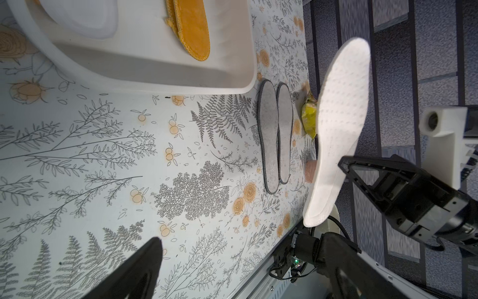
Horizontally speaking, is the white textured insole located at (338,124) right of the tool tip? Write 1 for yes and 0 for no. 1
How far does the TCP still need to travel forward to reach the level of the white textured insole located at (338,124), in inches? 4.6 inches
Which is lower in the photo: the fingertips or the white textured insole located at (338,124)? the fingertips
